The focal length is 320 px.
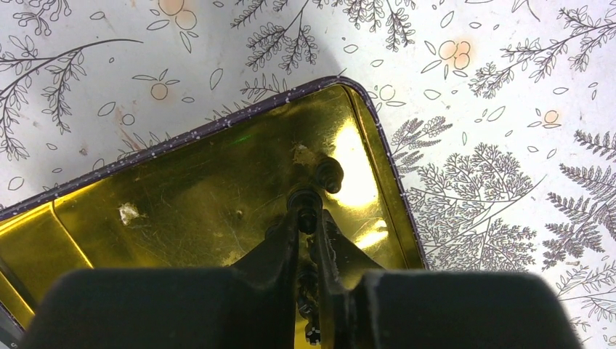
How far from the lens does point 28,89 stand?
15.3 cm

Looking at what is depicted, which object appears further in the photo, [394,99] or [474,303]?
[394,99]

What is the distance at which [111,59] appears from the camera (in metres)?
0.151

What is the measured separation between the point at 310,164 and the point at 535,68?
129 millimetres

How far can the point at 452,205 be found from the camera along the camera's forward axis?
18.5 cm

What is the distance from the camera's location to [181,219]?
0.173 meters

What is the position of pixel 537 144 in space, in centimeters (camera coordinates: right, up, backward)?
(12.9, 1.9, -17.6)

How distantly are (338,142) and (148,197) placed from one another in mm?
106

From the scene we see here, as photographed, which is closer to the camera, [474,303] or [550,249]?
[474,303]

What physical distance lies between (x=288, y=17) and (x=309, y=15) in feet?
0.034

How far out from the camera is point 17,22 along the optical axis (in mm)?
145

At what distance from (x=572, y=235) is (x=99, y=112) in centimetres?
28.4

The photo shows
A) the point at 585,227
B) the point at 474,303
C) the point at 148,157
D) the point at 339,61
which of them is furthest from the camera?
the point at 585,227

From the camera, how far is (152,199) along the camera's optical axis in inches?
6.63

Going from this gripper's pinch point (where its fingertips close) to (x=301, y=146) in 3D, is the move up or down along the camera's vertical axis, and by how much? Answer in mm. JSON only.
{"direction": "up", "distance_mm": 35}

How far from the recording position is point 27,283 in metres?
0.137

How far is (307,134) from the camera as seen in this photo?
16.3cm

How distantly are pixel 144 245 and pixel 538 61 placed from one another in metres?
0.235

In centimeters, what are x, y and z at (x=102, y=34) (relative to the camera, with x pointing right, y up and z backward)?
(-9.9, 6.8, -14.8)

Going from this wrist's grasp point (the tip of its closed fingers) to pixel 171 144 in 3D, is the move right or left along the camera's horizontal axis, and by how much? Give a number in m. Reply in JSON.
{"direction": "left", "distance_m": 0.050}

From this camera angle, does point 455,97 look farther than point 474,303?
Yes

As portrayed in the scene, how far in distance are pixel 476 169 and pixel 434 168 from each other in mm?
25

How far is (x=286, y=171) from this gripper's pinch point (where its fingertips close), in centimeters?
3.1

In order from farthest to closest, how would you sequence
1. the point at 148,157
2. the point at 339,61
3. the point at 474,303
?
the point at 339,61 → the point at 148,157 → the point at 474,303

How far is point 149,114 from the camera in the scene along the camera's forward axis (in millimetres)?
160

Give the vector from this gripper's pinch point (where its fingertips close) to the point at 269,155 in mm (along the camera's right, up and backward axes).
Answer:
(-21, 30, -16)

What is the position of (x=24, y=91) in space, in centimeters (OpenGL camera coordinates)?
(-14.1, 4.3, -15.3)
